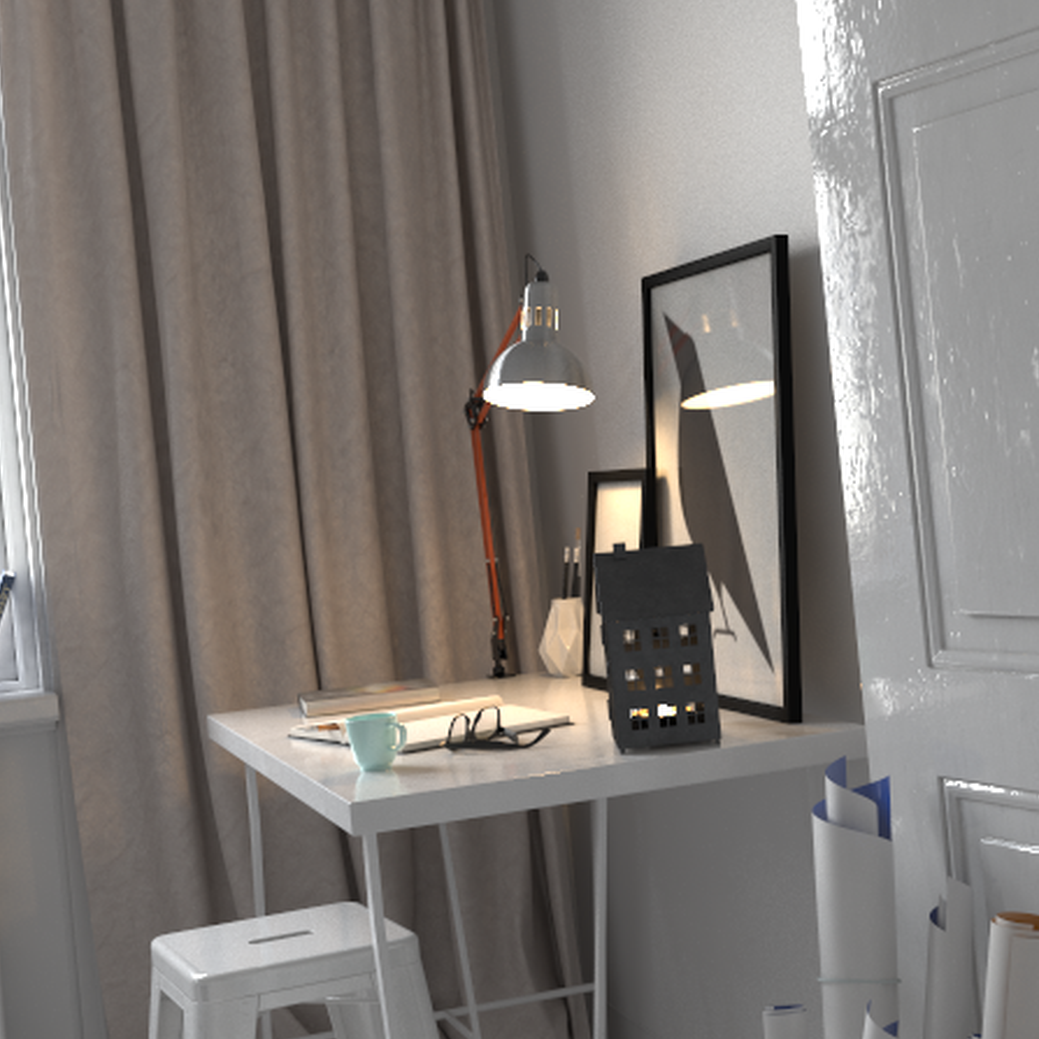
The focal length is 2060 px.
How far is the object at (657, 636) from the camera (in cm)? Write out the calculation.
Opposite edges: (647, 549), (668, 748)
Real size ≈ 24.4 cm
Apparent size = sqrt((668 - 647)^2 + (748 - 549)^2) = 200 px
Distance = focal length * real size / apparent size = 2060 * 24.4 / 200 = 251.3 cm
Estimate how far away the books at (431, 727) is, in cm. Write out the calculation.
Opposite edges: (291, 736), (568, 715)
Real size ≈ 38.2 cm
Apparent size = sqrt((568 - 291)^2 + (736 - 715)^2) = 278 px
Distance = focal length * real size / apparent size = 2060 * 38.2 / 278 = 283.1 cm
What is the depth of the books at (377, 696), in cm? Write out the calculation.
Opposite edges: (300, 707), (439, 688)
Real size ≈ 22.1 cm
Apparent size = sqrt((439 - 300)^2 + (707 - 688)^2) = 140 px
Distance = focal length * real size / apparent size = 2060 * 22.1 / 140 = 325.2 cm
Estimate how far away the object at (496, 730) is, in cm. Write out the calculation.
Opposite edges: (447, 728), (563, 724)
Real size ≈ 14.8 cm
Apparent size = sqrt((563 - 447)^2 + (728 - 724)^2) = 116 px
Distance = focal length * real size / apparent size = 2060 * 14.8 / 116 = 262.8 cm
